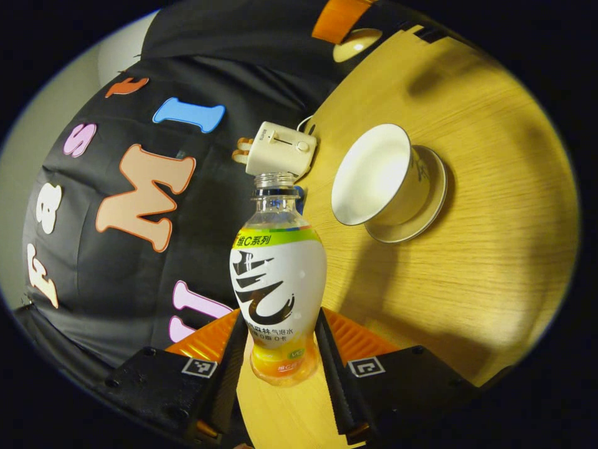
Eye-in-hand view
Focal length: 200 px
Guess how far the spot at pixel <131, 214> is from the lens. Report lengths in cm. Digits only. 46.5
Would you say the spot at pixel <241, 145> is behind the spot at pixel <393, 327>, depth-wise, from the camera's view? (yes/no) yes
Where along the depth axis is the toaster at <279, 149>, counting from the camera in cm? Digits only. 43.1
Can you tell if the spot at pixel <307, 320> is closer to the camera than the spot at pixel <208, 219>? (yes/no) yes
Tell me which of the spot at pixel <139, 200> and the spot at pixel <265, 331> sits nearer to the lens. spot at pixel <265, 331>
